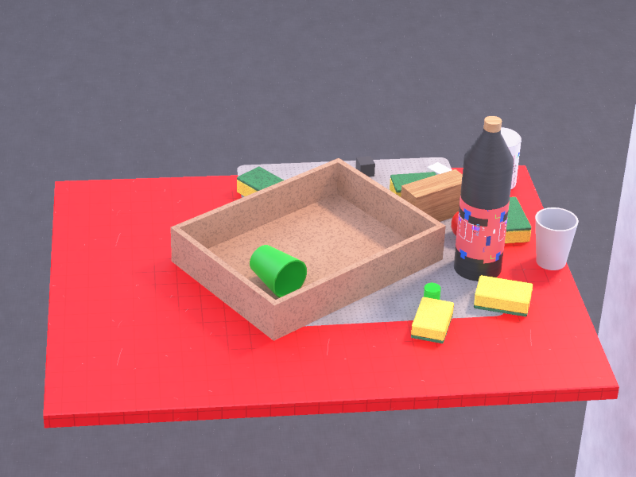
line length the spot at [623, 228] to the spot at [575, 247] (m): 1.27
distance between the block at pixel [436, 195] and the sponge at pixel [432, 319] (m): 0.35
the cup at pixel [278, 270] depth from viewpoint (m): 2.73
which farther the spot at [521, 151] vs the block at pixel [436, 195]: spot at [521, 151]
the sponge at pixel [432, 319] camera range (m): 2.69
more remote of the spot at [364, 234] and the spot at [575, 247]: spot at [575, 247]
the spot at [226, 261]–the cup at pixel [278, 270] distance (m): 0.17
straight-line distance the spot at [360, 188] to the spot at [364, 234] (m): 0.10
